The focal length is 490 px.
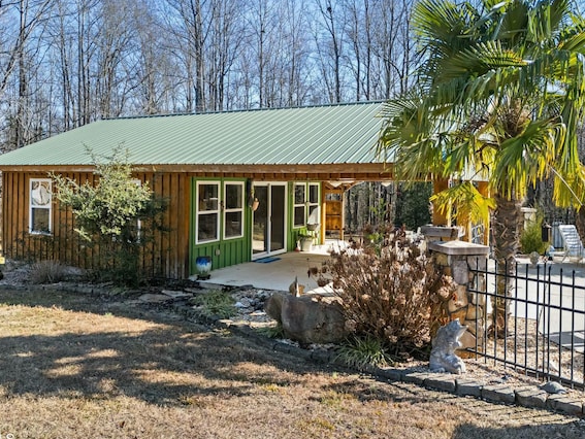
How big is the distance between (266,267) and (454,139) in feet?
19.4

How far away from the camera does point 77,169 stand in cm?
992

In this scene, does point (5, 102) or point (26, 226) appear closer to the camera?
point (26, 226)

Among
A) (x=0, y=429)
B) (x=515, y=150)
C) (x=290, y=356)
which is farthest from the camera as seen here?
(x=290, y=356)

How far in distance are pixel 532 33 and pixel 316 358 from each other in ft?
12.7

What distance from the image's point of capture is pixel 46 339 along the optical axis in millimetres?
5689

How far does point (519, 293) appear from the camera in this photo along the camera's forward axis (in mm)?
8179

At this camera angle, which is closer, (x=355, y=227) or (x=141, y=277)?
(x=141, y=277)

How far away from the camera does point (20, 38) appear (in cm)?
1802

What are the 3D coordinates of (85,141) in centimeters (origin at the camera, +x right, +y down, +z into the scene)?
(-512, -193, 1214)

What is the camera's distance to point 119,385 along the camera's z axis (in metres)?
4.26

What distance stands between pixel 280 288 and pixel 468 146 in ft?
14.4

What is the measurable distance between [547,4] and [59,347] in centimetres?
620

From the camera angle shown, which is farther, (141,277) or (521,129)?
(141,277)

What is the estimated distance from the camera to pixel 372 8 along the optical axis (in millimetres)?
20440

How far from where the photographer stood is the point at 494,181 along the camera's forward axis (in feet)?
14.9

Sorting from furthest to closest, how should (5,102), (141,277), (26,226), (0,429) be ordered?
(5,102), (26,226), (141,277), (0,429)

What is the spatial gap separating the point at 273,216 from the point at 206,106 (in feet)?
43.2

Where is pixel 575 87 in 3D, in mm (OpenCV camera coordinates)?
(2447, -1148, 4126)

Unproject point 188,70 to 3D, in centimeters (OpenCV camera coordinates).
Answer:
(-504, -722, 2361)

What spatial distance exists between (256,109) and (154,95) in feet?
44.4

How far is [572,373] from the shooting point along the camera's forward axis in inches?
162

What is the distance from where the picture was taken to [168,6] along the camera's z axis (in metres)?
23.3
